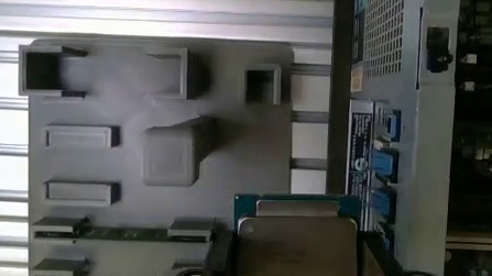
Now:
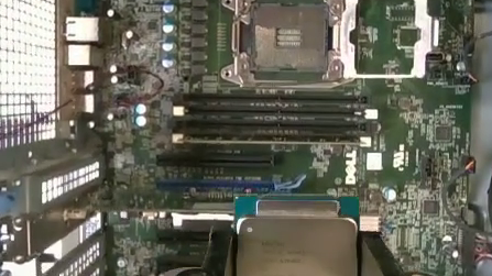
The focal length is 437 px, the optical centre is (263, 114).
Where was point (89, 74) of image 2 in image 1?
hidden
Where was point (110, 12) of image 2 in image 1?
out of view
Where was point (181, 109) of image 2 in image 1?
[474, 57]
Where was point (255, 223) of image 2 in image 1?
moved
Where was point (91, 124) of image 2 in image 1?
hidden
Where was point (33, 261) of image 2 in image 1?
hidden
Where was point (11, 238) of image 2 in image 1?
hidden
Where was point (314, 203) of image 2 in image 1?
moved
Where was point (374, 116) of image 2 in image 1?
out of view
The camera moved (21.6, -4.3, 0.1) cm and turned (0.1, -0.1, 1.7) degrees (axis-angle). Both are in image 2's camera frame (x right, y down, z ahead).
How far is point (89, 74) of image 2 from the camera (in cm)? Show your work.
Match in image 1: hidden, so can't triangulate
Depth by eye ≈ 32.2 cm
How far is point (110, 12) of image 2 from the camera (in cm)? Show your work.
Match in image 1: out of view, so can't triangulate
Depth by eye ≈ 32.4 cm
